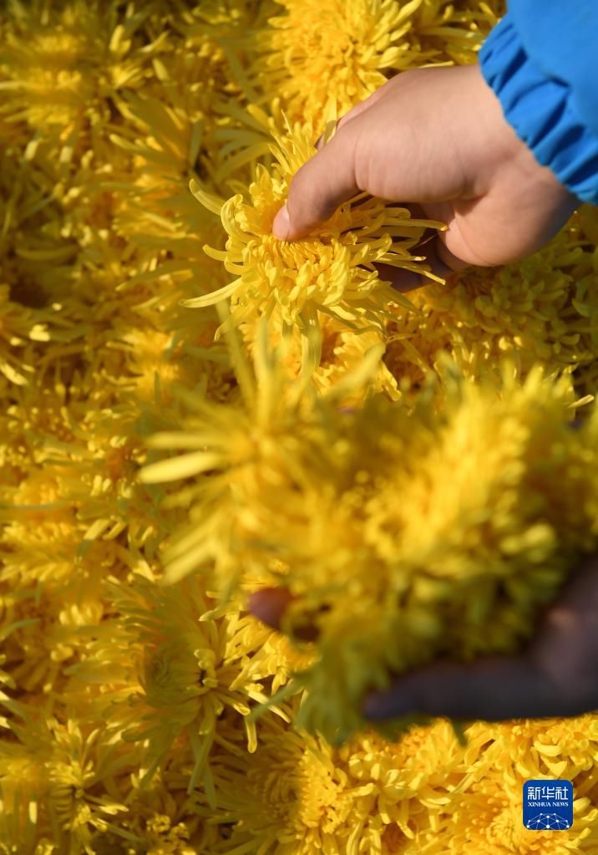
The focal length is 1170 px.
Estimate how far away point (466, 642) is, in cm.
35.9
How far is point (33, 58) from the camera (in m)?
0.592
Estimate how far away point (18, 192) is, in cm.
61.0
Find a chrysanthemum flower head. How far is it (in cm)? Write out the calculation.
Pixel: (311, 259)
Edge pixels: (206, 249), (437, 277)
Apparent span = sqrt((437 - 206)**2 + (277 - 249)**2) = 233 px
Actual span ~ 9.3 cm
Distance from the camera = focal length * actual span / apparent span = 1170 * 9.3 / 233 = 46.7 cm
